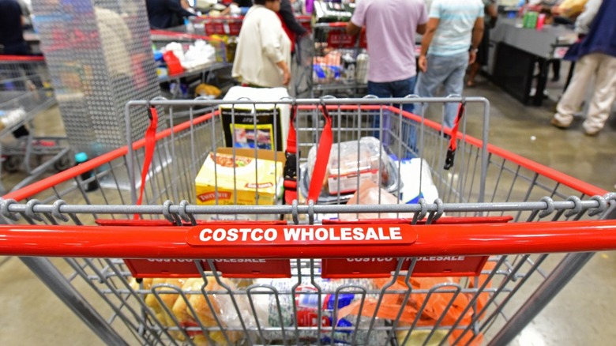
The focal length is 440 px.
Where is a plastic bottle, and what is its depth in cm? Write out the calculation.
Pixel: (86, 174)
Edge pixels: (78, 152), (93, 190)
Size in pixels = √((93 - 78)² + (190 - 152)²) = 41 px
Actual size ≈ 24.7 cm
Depth = focal length × actual size / size in pixels = 440 × 24.7 / 41 = 265.1 cm
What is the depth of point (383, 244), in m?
0.784
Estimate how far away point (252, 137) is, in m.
1.700
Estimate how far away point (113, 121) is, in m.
2.602
